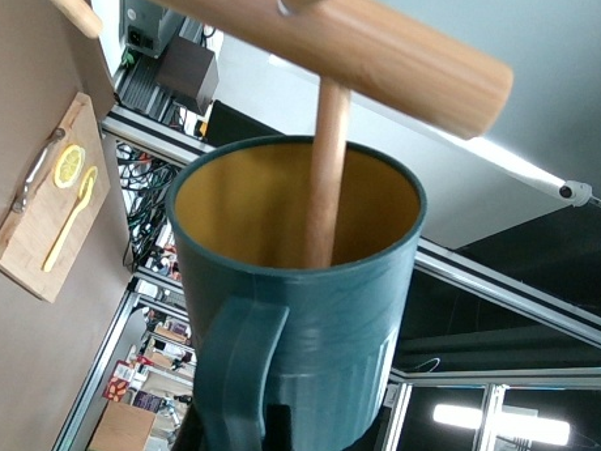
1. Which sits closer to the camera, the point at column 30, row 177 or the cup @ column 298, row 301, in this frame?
That's the cup @ column 298, row 301.
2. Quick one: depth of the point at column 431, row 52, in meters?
Somewhere near 0.137 meters.
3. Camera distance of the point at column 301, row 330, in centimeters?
Estimated at 13.5 centimeters.
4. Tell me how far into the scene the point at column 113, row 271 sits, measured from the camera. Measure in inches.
56.6 inches, roughly.
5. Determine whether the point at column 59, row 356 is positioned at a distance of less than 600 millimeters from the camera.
no
